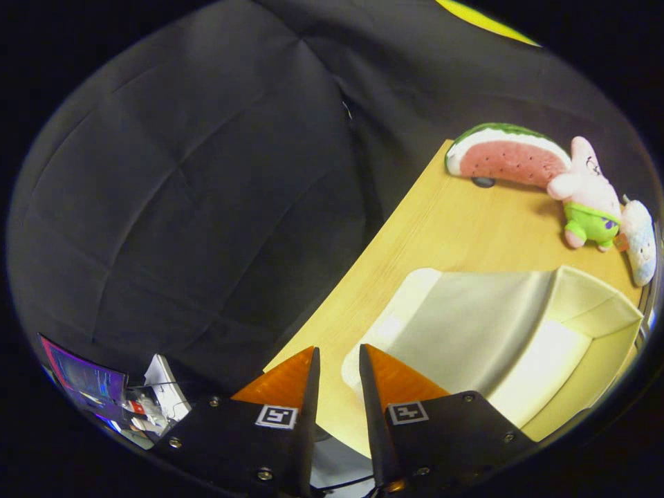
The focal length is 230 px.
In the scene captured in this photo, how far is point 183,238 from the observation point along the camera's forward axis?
1.644 feet

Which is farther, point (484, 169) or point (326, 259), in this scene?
point (326, 259)

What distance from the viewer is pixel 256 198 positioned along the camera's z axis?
1.999ft

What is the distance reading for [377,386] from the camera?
3.45 inches

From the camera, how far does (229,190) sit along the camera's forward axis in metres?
0.543

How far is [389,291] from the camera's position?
14.67 inches

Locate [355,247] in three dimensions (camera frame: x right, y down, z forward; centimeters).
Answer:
(10.6, -0.6, 100.7)

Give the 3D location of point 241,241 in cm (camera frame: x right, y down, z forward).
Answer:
(-26.6, -2.6, 63.3)

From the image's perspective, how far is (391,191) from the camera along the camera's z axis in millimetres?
966

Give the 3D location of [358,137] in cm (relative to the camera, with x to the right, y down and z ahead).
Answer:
(9.7, -48.0, 75.0)

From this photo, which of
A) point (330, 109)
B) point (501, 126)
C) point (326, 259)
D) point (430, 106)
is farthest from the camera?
point (326, 259)

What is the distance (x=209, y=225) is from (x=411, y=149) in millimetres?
711

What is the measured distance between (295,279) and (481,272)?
662mm

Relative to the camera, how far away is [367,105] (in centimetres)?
62.1

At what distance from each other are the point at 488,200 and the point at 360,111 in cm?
58.1

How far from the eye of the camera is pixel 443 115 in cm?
49.2

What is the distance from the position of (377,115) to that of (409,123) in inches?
4.78

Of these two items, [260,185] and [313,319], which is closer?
[313,319]

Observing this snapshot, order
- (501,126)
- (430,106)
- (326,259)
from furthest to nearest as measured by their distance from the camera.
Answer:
(326,259)
(430,106)
(501,126)

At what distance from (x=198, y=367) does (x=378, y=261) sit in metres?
0.841

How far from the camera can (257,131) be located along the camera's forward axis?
51.2 cm

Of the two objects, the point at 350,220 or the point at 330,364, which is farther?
the point at 350,220
